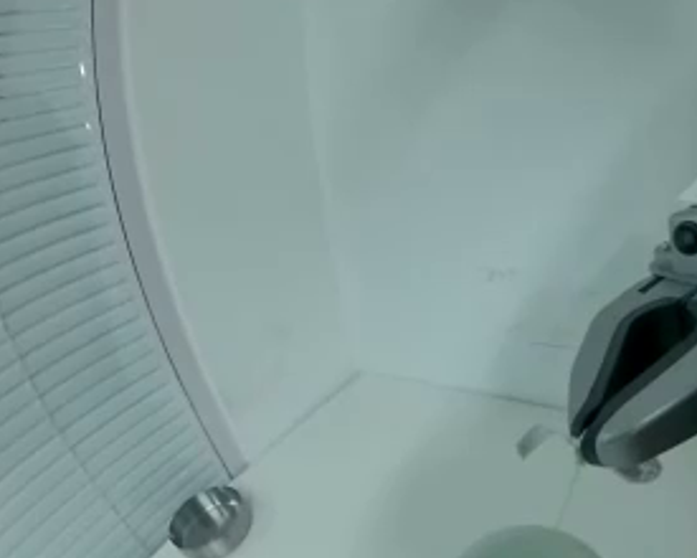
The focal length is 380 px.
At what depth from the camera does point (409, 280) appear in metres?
0.642

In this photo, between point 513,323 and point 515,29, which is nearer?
point 515,29

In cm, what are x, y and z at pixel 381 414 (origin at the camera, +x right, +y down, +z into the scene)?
(4.5, 22.1, 62.2)

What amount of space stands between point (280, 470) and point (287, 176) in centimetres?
44.3

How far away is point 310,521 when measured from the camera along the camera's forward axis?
0.440m

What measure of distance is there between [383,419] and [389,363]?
0.470 feet

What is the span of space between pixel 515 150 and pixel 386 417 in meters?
0.446

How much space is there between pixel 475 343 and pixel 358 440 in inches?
9.46

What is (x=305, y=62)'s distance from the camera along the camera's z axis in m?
0.655

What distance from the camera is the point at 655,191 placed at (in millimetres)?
364

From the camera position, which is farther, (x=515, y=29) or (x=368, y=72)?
(x=368, y=72)

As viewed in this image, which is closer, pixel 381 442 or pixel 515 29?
pixel 515 29

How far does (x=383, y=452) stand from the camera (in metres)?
0.526

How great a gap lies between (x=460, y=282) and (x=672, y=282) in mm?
430

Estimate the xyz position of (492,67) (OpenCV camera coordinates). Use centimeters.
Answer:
(16.0, -28.2, 46.9)

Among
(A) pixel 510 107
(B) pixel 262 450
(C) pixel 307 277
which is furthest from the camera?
(C) pixel 307 277

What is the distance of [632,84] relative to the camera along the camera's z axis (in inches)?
14.16

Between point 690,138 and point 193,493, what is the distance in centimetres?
79.3

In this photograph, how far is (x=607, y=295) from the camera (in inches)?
16.90

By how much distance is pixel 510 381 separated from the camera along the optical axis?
1.845 feet

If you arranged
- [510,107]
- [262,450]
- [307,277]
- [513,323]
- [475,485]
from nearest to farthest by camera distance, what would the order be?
[475,485] → [510,107] → [513,323] → [262,450] → [307,277]

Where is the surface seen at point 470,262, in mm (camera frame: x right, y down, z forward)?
(174, -29, 560)

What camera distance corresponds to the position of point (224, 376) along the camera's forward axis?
572mm
